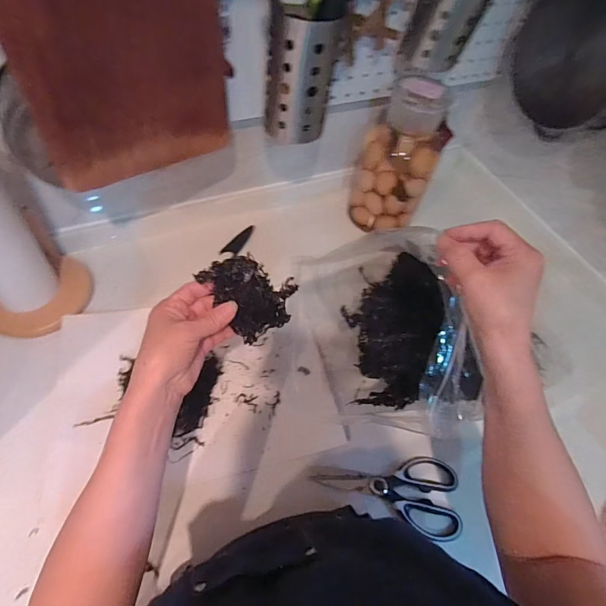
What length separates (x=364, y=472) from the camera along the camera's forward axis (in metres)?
0.514

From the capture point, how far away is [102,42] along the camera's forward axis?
40.0cm

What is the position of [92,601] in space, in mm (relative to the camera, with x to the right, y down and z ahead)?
(-161, 226, 284)

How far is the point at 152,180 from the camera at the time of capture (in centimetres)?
67.3

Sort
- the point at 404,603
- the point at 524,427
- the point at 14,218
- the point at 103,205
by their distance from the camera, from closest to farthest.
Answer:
the point at 404,603 → the point at 524,427 → the point at 14,218 → the point at 103,205

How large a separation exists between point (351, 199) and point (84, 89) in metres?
0.501

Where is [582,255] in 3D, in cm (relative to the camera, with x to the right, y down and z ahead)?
(55.9, -9.7, 77.2)

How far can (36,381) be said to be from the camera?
53.5cm

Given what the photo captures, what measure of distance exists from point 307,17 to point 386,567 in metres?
0.556

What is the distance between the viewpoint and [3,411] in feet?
1.678

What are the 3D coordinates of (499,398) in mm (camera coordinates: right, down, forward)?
(168, 82, 332)

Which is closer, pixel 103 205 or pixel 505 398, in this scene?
pixel 505 398

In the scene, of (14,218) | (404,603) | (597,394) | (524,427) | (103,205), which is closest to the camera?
(404,603)

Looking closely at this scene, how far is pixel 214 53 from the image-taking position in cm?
47.4

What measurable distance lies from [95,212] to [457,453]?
712mm

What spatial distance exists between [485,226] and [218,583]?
34.8cm

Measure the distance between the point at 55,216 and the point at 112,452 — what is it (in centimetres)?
48.8

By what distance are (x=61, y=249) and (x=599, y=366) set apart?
3.429 ft

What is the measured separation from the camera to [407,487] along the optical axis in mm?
512

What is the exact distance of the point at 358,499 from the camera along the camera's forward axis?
497 millimetres

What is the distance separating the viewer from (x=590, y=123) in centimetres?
65.1

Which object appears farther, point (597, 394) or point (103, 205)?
point (597, 394)

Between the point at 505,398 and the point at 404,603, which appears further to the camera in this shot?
the point at 505,398
